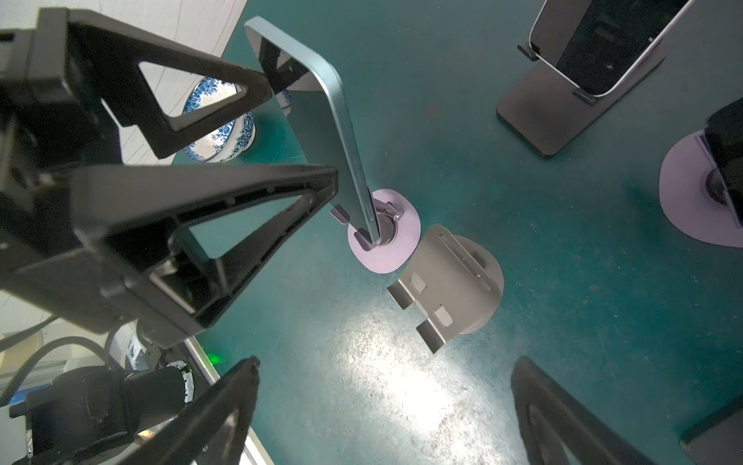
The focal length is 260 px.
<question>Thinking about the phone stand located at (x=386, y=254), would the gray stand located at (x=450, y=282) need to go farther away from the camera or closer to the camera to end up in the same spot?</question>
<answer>Farther</answer>
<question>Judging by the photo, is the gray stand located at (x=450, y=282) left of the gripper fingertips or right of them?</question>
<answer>Right</answer>
